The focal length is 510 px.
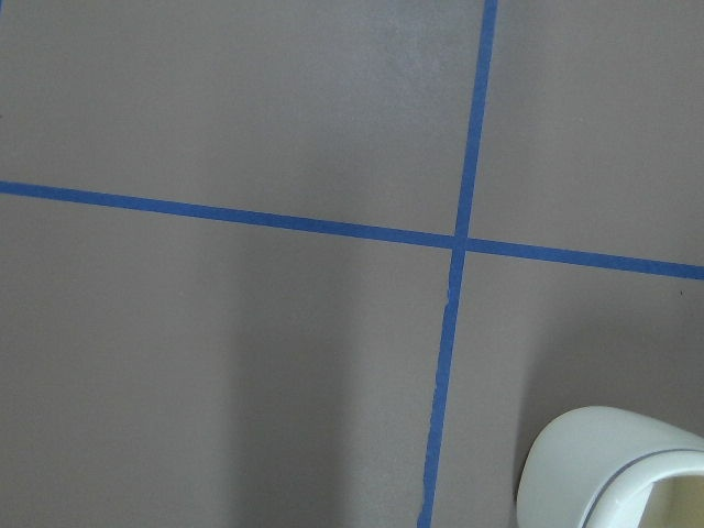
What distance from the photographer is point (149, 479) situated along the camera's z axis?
15.63 inches

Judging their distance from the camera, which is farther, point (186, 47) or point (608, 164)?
point (186, 47)

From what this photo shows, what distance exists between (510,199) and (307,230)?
0.16 meters

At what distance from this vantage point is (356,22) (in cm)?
39.8

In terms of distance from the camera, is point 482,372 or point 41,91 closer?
point 482,372

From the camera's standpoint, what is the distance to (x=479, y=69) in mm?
390

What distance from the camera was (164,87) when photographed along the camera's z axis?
40.7 cm

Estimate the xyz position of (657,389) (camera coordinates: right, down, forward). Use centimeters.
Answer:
(22.3, 9.4, 37.3)

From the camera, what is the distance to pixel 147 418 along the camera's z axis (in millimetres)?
399

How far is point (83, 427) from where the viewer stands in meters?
0.40

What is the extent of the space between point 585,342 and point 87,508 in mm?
406

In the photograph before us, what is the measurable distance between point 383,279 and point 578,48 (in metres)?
0.23

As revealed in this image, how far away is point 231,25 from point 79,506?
0.40m

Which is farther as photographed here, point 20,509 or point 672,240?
point 20,509

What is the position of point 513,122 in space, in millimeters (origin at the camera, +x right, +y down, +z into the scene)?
(121, -106, 387)

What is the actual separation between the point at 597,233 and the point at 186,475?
14.36 inches

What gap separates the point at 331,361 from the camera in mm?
390

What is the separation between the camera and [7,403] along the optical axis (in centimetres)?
40.7

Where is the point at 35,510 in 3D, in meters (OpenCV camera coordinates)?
(-0.253, 0.198, 0.402)

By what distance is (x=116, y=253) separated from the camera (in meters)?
0.41

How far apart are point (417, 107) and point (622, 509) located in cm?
29.2
